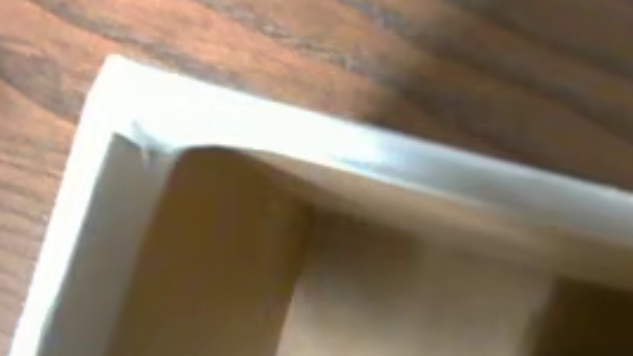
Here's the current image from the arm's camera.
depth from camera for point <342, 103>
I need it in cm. 16.3cm.
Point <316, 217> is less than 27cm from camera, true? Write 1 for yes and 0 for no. 1
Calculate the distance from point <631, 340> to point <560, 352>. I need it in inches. 0.6in.
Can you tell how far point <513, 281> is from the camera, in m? 0.153m.
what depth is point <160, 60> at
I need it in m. 0.171m.
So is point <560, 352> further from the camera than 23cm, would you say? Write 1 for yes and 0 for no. 0
